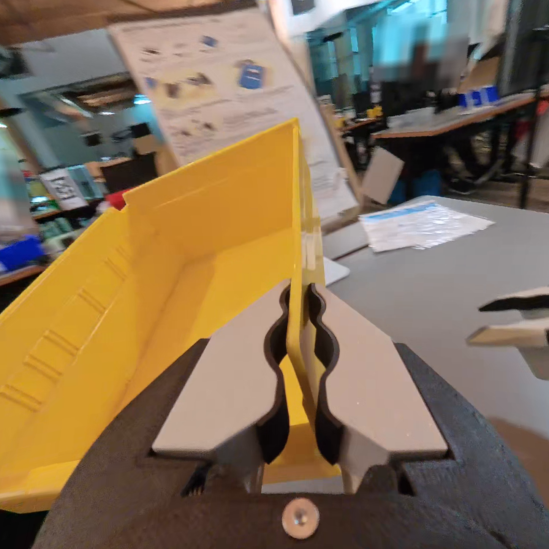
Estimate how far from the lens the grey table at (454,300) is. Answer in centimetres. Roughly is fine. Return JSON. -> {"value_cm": 49}
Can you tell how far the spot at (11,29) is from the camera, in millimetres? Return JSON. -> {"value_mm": 5704}
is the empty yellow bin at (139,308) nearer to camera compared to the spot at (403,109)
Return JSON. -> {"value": true}
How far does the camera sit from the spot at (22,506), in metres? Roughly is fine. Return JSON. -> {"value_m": 0.16}
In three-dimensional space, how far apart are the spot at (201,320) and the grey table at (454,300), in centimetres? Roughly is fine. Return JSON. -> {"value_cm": 42}
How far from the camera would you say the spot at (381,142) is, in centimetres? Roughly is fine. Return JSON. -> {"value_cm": 289}
